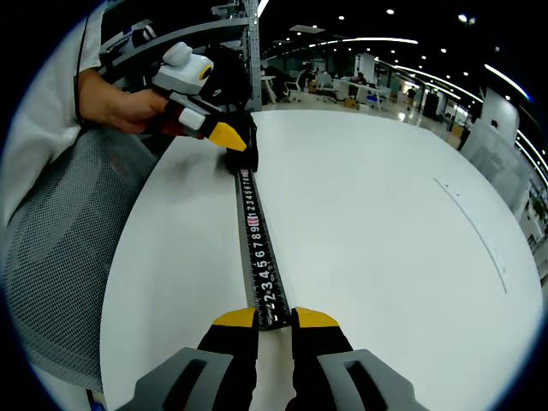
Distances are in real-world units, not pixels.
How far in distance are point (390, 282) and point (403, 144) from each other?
41.9cm

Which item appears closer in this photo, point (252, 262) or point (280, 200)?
point (252, 262)

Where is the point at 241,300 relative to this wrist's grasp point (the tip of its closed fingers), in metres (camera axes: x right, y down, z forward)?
(-0.032, 0.006, 0.009)

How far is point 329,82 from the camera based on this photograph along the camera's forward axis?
12.590 ft

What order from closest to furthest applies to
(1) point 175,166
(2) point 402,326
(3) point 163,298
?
(2) point 402,326
(3) point 163,298
(1) point 175,166

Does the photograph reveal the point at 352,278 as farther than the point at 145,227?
No

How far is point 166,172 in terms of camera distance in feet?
0.947

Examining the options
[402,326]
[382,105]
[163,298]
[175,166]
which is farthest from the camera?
[382,105]

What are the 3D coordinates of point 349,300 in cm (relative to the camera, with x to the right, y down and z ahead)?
(6.1, 7.0, 13.1)

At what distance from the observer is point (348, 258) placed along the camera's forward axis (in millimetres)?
158

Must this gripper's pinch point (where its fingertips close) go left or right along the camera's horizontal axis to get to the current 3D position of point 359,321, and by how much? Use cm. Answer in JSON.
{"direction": "right", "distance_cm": 6.3}

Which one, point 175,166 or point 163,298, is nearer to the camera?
point 163,298

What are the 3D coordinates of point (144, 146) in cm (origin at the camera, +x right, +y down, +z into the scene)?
(-29.6, -15.7, 30.5)

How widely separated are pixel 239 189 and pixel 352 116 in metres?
0.559

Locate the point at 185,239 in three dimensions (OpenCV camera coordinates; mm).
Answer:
(-97, 24, 176)

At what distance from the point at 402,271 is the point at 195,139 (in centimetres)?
47.9

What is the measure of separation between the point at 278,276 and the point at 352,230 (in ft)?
0.299

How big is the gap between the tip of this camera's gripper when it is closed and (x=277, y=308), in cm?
1.0

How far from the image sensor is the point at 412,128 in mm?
515

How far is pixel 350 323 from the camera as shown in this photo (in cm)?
11.8

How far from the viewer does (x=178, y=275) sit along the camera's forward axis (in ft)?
0.483

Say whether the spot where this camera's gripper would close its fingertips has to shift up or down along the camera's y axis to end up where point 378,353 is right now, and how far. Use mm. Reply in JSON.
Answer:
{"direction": "down", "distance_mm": 46}

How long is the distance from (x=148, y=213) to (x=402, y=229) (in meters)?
0.328

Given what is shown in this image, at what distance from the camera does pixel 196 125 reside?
196 mm

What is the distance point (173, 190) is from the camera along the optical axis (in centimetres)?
24.3

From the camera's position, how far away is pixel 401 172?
26.4 cm

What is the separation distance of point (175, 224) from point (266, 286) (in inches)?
5.16
